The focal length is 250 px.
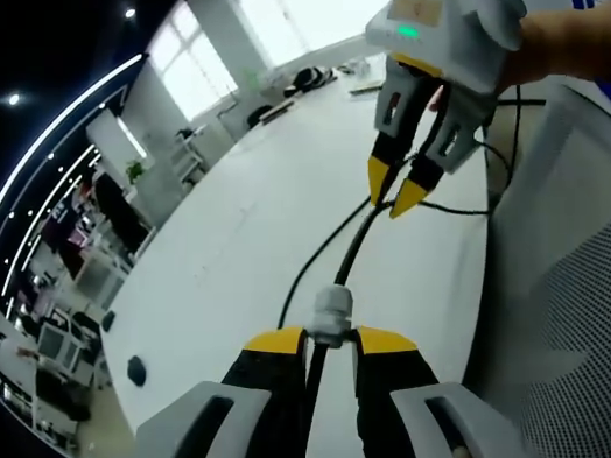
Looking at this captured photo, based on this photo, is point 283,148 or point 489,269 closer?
point 489,269

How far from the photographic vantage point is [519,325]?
0.177 meters

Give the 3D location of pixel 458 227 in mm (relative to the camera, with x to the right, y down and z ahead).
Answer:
(233, 0, 325)

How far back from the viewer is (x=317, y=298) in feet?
0.394

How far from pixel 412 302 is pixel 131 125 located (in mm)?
6018

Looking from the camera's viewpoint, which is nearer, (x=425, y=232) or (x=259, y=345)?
(x=259, y=345)

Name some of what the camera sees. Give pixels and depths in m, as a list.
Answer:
- gland (332, 311): 0.115 m

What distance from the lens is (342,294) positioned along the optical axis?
11.9cm

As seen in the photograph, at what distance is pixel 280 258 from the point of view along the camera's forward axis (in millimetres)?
481

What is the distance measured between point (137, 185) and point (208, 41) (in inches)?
86.84

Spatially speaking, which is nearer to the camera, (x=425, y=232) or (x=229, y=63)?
(x=425, y=232)

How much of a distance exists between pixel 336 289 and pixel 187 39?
3717 millimetres

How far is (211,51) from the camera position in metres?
2.362

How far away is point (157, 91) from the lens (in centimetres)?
316.9

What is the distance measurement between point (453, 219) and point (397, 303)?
0.534ft

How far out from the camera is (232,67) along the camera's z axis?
2.345 metres

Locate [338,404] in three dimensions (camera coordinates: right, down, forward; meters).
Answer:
(0.035, 0.221, 0.250)

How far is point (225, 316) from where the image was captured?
0.446 metres
